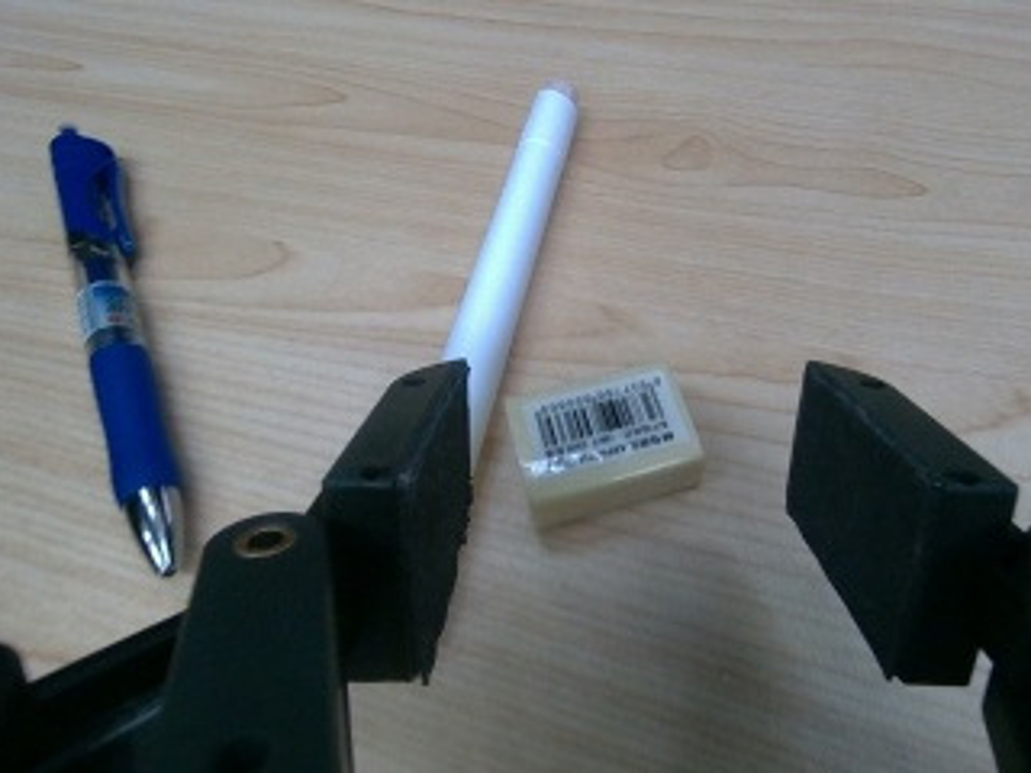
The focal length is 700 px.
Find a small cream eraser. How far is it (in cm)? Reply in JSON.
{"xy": [613, 446], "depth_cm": 12.3}
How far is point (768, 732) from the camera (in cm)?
10.8
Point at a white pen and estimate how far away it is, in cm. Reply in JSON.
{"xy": [517, 262], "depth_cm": 15.4}
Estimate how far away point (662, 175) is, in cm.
18.0
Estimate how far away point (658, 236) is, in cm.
16.8
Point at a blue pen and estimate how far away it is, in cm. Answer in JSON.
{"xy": [124, 343], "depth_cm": 14.8}
